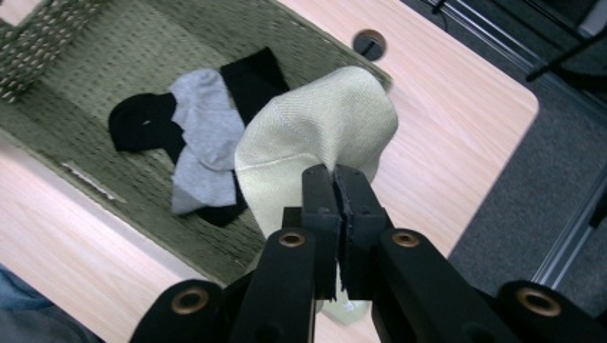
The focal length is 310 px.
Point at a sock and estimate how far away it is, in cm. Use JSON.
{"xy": [254, 79], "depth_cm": 41.1}
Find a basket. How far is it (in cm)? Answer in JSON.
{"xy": [93, 52], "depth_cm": 41.0}
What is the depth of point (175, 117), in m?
0.383
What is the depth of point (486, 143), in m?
0.426
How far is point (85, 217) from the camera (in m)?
0.392
